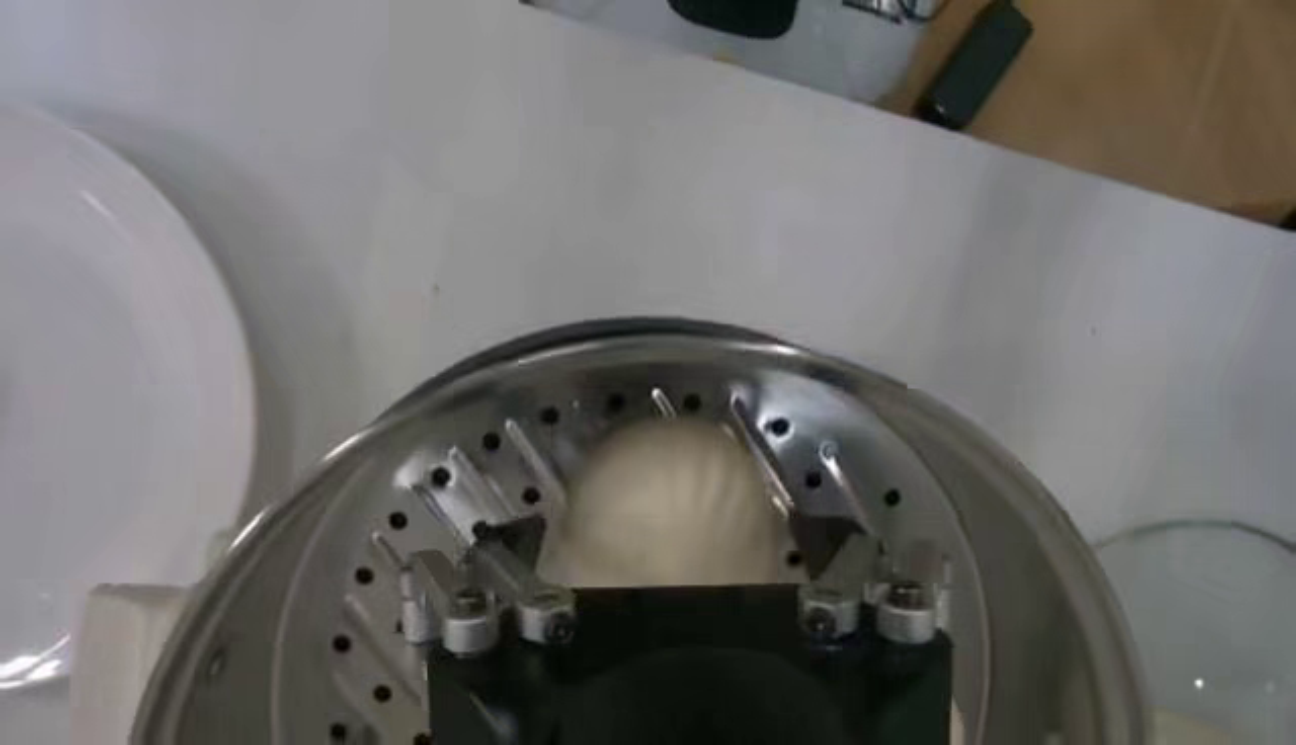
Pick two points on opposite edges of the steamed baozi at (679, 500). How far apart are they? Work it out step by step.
Actual span: about 6.9 cm
Opposite edges: (568, 503), (768, 498)
Span in pixels = sqrt((768 - 568)^2 + (503 - 498)^2) = 200 px
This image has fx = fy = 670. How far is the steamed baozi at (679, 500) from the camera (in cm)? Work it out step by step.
Depth = focal length * actual span / span in pixels = 670 * 6.9 / 200 = 23.1 cm
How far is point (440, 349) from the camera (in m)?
0.379
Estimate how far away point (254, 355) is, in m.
0.371
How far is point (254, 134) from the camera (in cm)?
35.7
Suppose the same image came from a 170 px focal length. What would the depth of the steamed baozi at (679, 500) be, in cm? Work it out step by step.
Depth = focal length * actual span / span in pixels = 170 * 6.9 / 200 = 5.9 cm
